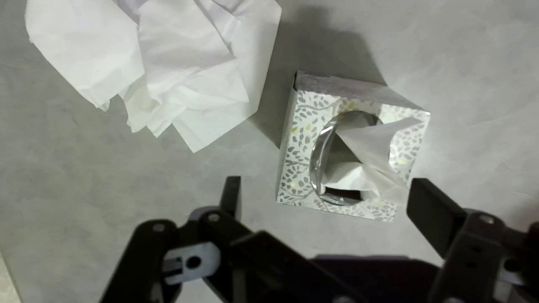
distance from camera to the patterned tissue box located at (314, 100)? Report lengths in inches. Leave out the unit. 10.5
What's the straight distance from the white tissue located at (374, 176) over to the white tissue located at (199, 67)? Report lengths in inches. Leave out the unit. 8.2
